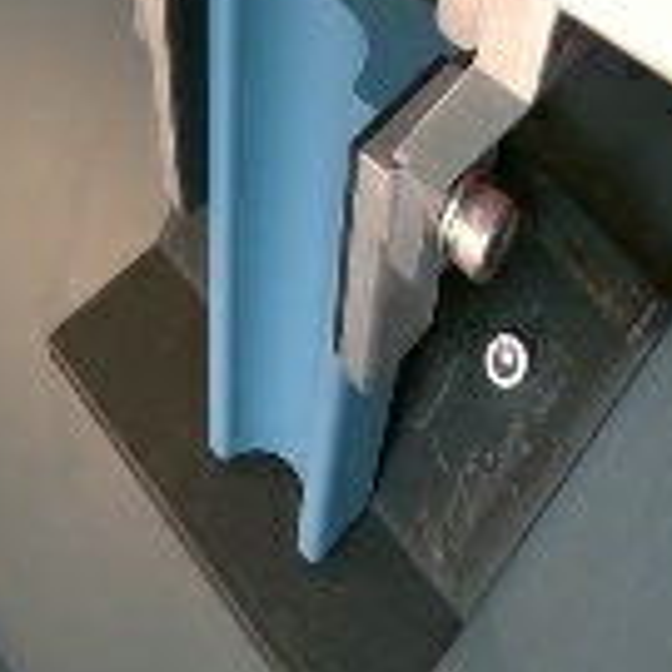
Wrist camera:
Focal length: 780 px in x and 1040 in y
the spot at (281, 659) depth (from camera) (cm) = 18.2
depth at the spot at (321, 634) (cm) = 18.5
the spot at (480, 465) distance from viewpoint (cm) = 19.0
